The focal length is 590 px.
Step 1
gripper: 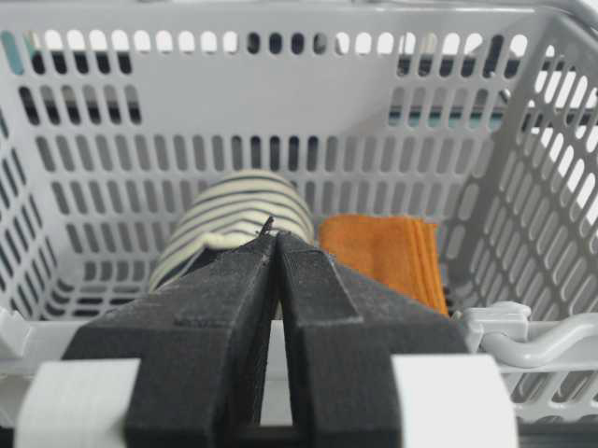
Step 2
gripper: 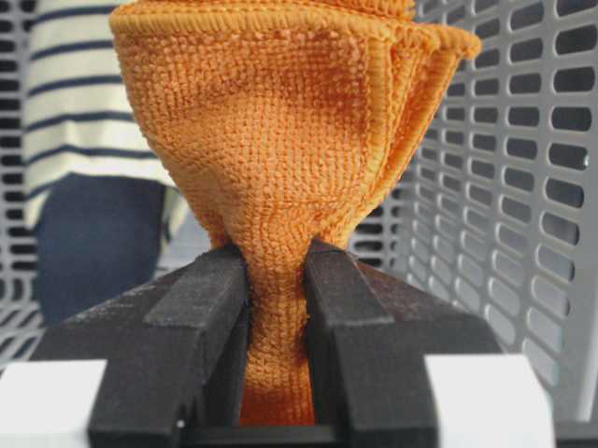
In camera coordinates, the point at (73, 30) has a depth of 30 cm.
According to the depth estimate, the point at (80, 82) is 30 cm from the camera.
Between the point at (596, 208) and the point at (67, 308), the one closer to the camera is the point at (596, 208).
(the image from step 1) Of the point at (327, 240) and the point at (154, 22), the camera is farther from the point at (327, 240).
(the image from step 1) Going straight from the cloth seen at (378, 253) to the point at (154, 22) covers 22 cm.
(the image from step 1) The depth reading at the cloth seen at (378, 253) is 44 cm.
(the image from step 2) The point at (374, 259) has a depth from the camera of 46 cm.
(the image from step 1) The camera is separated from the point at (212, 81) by 41 cm.
